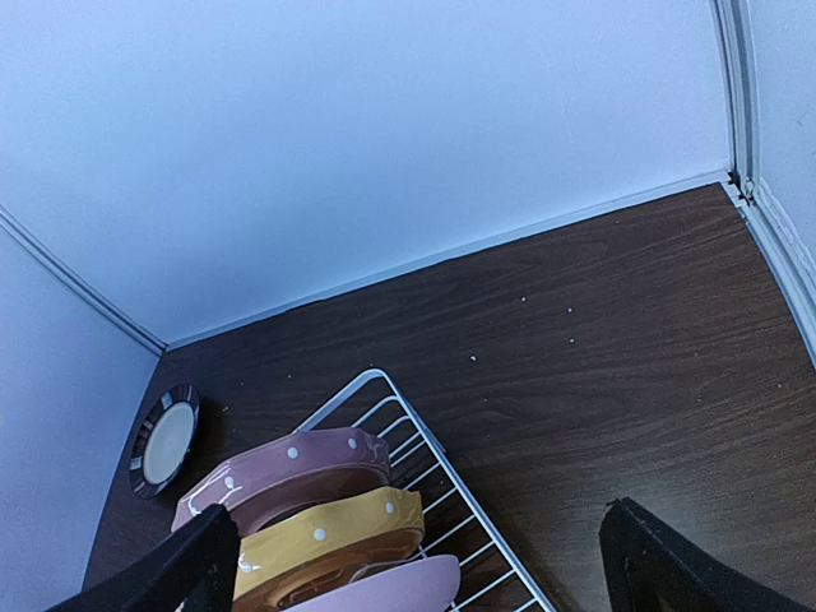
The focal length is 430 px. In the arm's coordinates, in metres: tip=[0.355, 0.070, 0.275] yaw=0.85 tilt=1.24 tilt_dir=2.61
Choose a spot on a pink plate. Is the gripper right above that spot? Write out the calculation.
Pink plate: at (423, 585)
Spot straight below the gripper: (592, 590)
Offset right in the image: about -0.072 m
Offset up in the image: about 0.006 m
Image right, in the arm's axes = (cos(yaw), sin(yaw)) = (cos(0.85), sin(0.85)) = (0.660, 0.751)
Image up, in the arm's axes = (-sin(yaw), cos(yaw)) = (-0.751, 0.660)
Move = offset right * image right + offset up * image up = -0.072 * (0.660, 0.751) + 0.006 * (-0.751, 0.660) = (-0.052, -0.050) m
Goal = tip + move = (0.355, 0.070) + (-0.052, -0.050) = (0.303, 0.020) m
Distance to move = sqrt((-0.052)^2 + (-0.050)^2) = 0.072 m
Lined up (within 0.02 m)? 0.072 >= 0.02, so no
